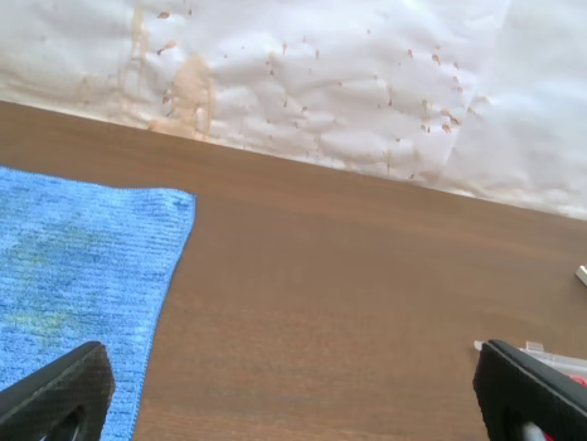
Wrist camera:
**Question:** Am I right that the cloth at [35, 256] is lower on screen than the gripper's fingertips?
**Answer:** no

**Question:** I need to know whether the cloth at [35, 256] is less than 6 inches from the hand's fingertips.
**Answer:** no

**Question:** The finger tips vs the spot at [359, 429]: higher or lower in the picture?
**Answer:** higher

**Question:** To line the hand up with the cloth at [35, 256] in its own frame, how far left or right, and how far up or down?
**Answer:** left by 8.6 inches, down by 4.2 inches

